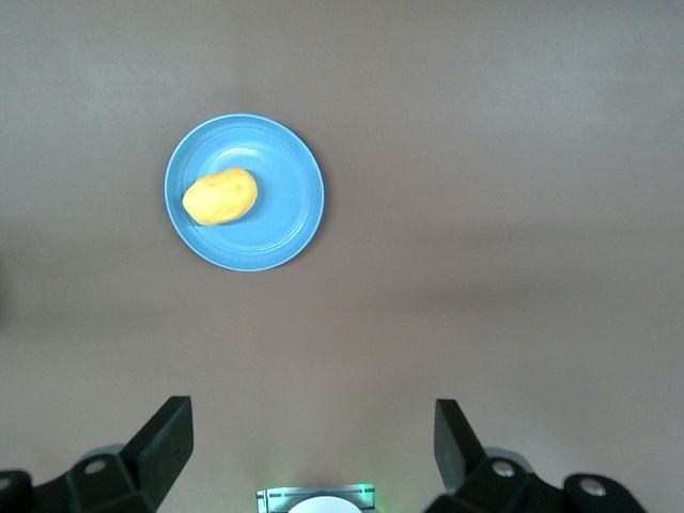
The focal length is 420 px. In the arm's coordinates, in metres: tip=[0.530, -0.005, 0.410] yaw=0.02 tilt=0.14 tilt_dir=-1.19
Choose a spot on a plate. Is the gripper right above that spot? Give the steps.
Plate: pixel (269, 235)
Where the gripper would land: (318, 228)
Error right in the image ≈ -0.065 m
Error up in the image ≈ -0.008 m
Image right, in the arm's axes = (cos(yaw), sin(yaw)) = (cos(0.02), sin(0.02)) = (1.000, 0.020)
Image up, in the arm's axes = (-sin(yaw), cos(yaw)) = (-0.020, 1.000)
Move = error right × image right + error up × image up = -0.065 × (1.000, 0.020) + (-0.008) × (-0.020, 1.000) = (-0.065, -0.009) m
Goal = tip + move = (0.530, -0.005) + (-0.065, -0.009) = (0.465, -0.014) m
Length of the move = √((-0.065)² + (-0.009)²) = 0.066 m
Lined up (within 0.02 m)? 0.066 ≥ 0.02, so no
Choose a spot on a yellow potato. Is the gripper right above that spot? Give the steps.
Yellow potato: pixel (221, 197)
Where the gripper would land: (318, 228)
Error right in the image ≈ -0.113 m
Error up in the image ≈ 0.049 m
Image right, in the arm's axes = (cos(yaw), sin(yaw)) = (cos(0.02), sin(0.02)) = (1.000, 0.020)
Image up, in the arm's axes = (-sin(yaw), cos(yaw)) = (-0.020, 1.000)
Move = error right × image right + error up × image up = -0.113 × (1.000, 0.020) + 0.049 × (-0.020, 1.000) = (-0.114, 0.047) m
Goal = tip + move = (0.530, -0.005) + (-0.114, 0.047) = (0.416, 0.042) m
Length of the move = √((-0.114)² + 0.047²) = 0.123 m
Lined up (within 0.02 m)? 0.123 ≥ 0.02, so no
